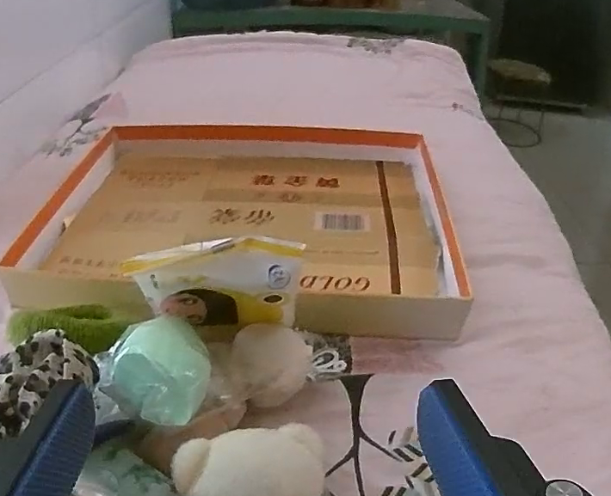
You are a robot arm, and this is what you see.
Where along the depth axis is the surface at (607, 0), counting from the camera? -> about 197.0 centimetres
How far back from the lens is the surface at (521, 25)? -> about 204.2 centimetres
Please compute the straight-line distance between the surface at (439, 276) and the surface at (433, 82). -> about 45.0 centimetres
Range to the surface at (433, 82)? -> about 71.6 centimetres
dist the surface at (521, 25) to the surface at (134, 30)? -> about 178.4 centimetres
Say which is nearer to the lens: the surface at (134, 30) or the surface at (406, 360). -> the surface at (406, 360)
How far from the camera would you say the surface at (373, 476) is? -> about 23.7 centimetres
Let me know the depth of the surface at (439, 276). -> about 35.6 centimetres
